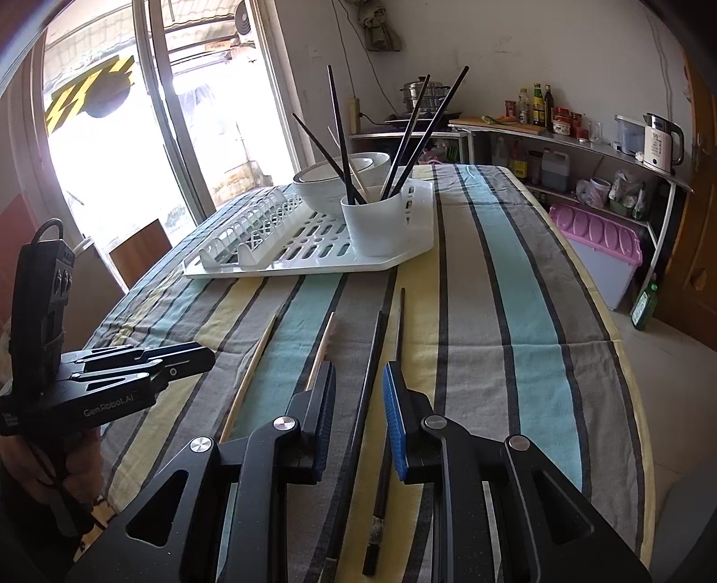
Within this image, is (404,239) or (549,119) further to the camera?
(549,119)

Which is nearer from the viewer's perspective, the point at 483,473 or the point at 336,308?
the point at 483,473

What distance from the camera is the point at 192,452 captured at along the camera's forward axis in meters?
0.06

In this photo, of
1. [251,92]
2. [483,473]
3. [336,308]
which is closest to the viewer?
[483,473]

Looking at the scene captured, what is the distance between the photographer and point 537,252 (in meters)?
0.27

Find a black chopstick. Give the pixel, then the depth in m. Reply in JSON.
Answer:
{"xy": [373, 360], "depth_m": 0.209}

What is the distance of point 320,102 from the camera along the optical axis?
1.24 meters

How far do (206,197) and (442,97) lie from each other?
1320mm

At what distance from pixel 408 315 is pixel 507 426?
126 mm

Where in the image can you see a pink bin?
(601, 242)

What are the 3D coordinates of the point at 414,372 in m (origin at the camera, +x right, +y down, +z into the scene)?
(0.042, 0.052, 0.194)

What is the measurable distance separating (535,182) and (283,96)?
1457 millimetres

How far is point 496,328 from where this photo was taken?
20.6 cm

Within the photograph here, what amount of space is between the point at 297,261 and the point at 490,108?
1617 mm

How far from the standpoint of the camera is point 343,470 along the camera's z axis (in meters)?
0.15

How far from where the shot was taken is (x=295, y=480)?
0.213 feet

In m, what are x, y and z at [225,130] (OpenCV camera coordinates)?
(-1.150, -1.495, 1.876)

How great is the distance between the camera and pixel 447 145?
1.20 meters

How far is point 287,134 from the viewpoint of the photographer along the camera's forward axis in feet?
4.33
